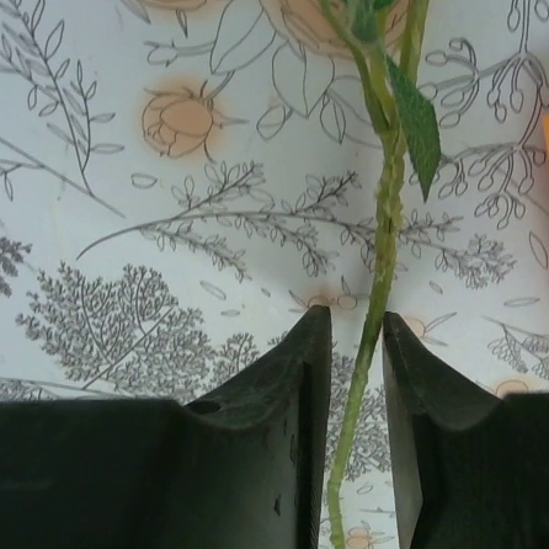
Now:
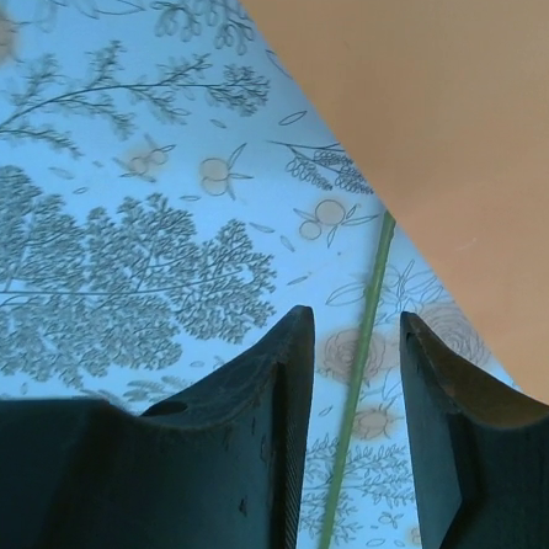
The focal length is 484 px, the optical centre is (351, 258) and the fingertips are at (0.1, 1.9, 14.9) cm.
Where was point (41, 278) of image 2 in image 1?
[137, 385]
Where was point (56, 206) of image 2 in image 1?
[189, 320]
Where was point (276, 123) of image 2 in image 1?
[501, 302]
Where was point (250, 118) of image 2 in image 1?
[474, 291]
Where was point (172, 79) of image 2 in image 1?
[406, 231]
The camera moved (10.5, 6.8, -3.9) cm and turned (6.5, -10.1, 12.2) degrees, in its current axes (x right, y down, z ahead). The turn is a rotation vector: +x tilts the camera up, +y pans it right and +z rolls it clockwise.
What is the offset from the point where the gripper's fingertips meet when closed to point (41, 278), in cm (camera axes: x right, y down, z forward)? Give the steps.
Same point in image 1: (137, 385)
Lens distortion: small
Without the rotation = (137, 385) rotated by (-6.5, 10.1, -12.2) degrees = (262, 470)
Parallax in x = 262 - 41 = 221 px
Pixels from centre = 262 - 351 = -89 px
Depth = (focal length * move right - pixels from centre * move ahead) / parallax = (484 * 10.5 - (-89) * (-3.9)) / 221 = (5082 - 347.1) / 221 = 4734.9 / 221 = 21.4 cm
Right of the camera ≈ -13.9 cm
Down from the camera ≈ 0.9 cm
From the fingertips = (right, down, depth) - fingertips = (-13.9, 0.9, 21.4) - (0.1, 1.9, 14.9) = (-14.0, -1.0, 6.5) cm
Between the fingers? no
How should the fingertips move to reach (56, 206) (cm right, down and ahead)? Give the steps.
Same point in image 1: (189, 320)
Lens distortion: small
Without the rotation = (189, 320) rotated by (-6.5, 10.1, -12.2) degrees = (298, 397)
Parallax in x = 298 - 56 = 242 px
Pixels from centre = 298 - 351 = -53 px
Depth = (focal length * move right - pixels from centre * move ahead) / parallax = (484 * 10.5 - (-53) * (-3.9)) / 242 = (5082 - 206.7) / 242 = 4875.3 / 242 = 20.1 cm
Right of the camera ≈ -12.4 cm
Down from the camera ≈ -2.2 cm
From the fingertips = (right, down, depth) - fingertips = (-12.4, -2.2, 20.1) - (0.1, 1.9, 14.9) = (-12.5, -4.1, 5.2) cm
Between the fingers? no
